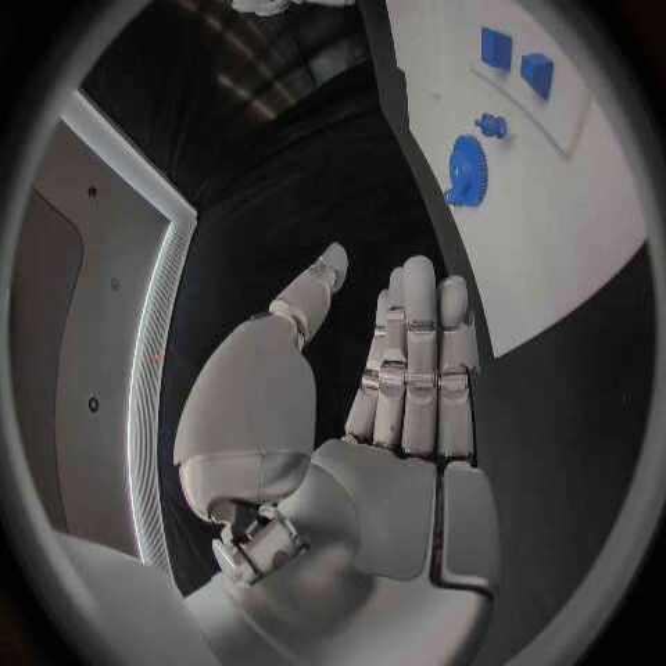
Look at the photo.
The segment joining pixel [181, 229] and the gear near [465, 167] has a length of 227 cm.
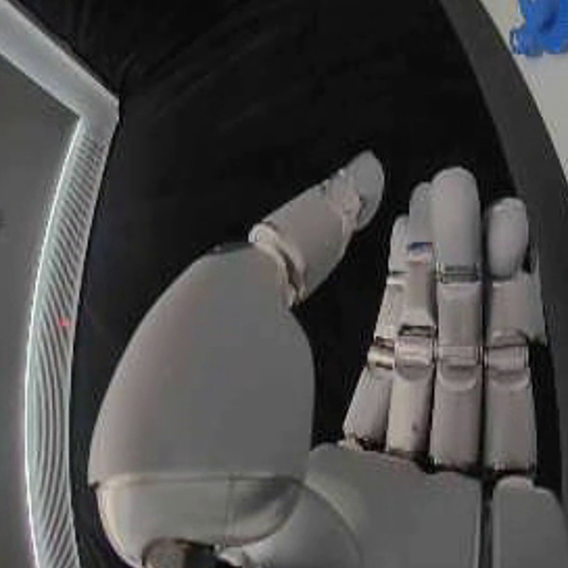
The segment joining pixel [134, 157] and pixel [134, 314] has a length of 76 cm.
